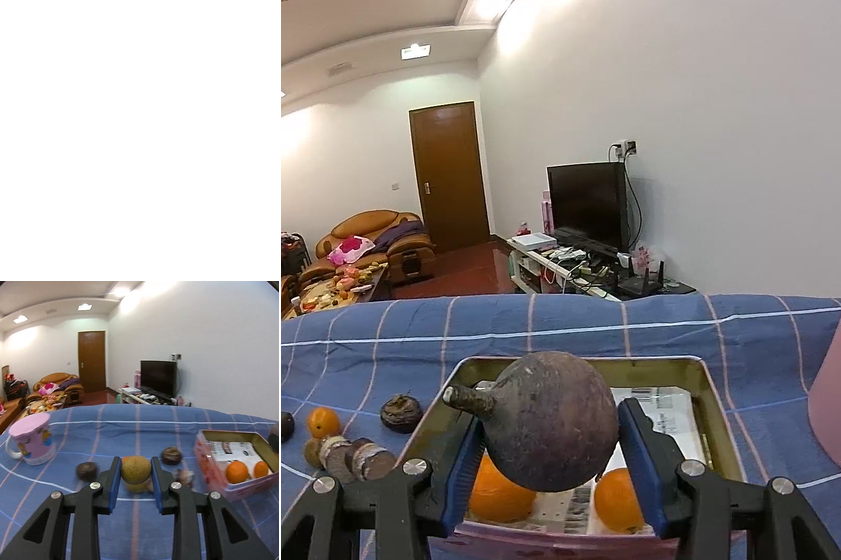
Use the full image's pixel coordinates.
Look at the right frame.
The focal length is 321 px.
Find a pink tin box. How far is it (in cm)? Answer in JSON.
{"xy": [719, 422], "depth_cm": 18.2}
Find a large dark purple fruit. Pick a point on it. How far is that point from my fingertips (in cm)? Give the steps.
Where the fingertips would meet: at (552, 410), depth ≈ 12.9 cm
Large dark purple fruit: at (552, 428), depth ≈ 8.5 cm
Ahead = object depth - fingertip depth = 8.5 - 12.9 = -4.4 cm
Right of the fingertips ≈ 0.0 cm
Down from the fingertips ≈ -0.7 cm
Straight-line distance = √(ahead² + right² + down²) = √((-4.4)² + 0.0² + (-0.7)²) = 4.5 cm
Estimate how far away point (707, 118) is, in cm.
95.6
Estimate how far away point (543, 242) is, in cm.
210.6
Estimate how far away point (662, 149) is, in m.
1.24
